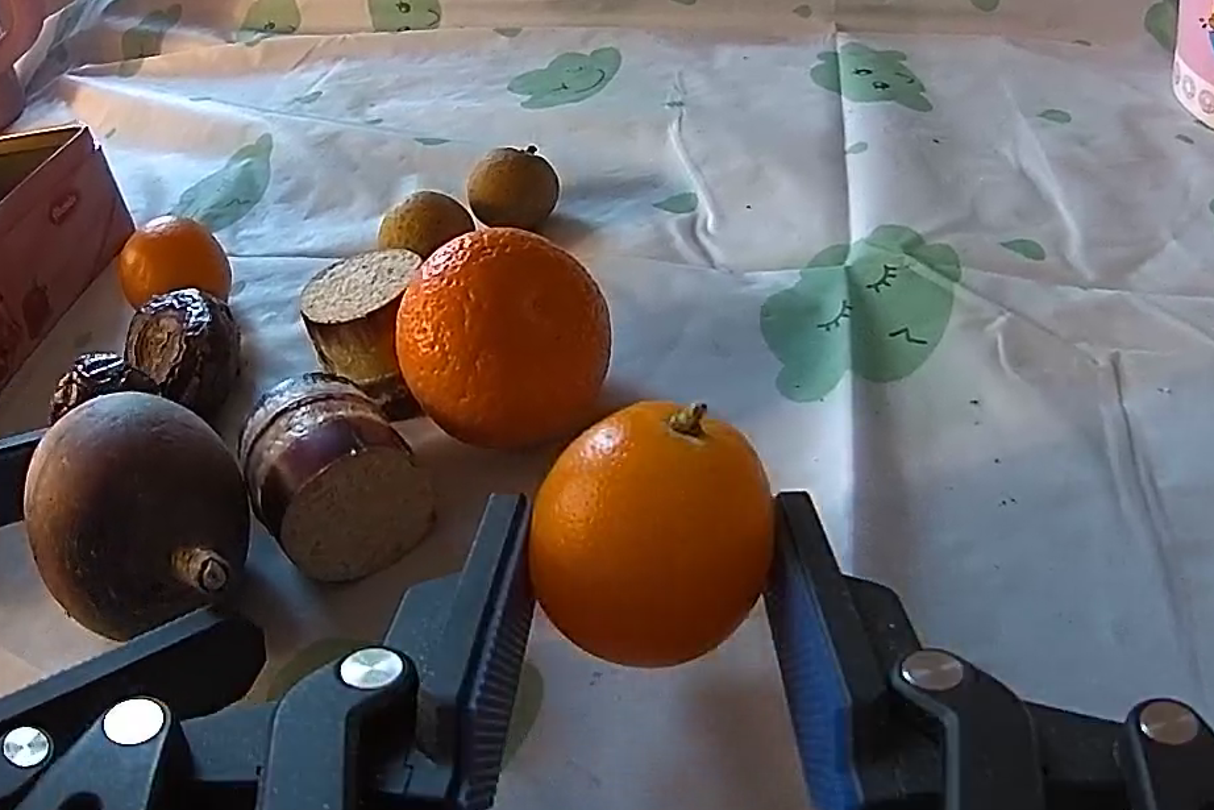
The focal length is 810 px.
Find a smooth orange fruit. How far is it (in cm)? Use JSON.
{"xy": [651, 516], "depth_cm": 10.1}
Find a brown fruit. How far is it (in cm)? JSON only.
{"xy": [132, 487], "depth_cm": 11.7}
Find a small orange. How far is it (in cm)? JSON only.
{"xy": [169, 256], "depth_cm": 20.6}
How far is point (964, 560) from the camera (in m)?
0.139
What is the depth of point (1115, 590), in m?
0.128
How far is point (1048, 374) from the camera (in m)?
0.173
